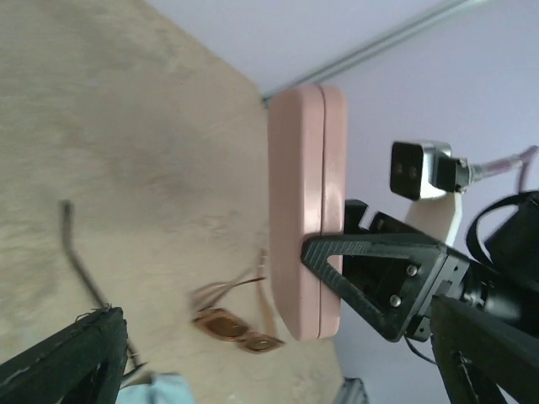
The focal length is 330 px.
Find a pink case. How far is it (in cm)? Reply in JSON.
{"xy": [307, 132], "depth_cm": 18.1}
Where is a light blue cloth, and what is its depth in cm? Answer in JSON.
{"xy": [167, 389], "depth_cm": 30.7}
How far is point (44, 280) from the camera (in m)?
0.25
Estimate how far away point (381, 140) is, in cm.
76.0
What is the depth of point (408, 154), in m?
0.24
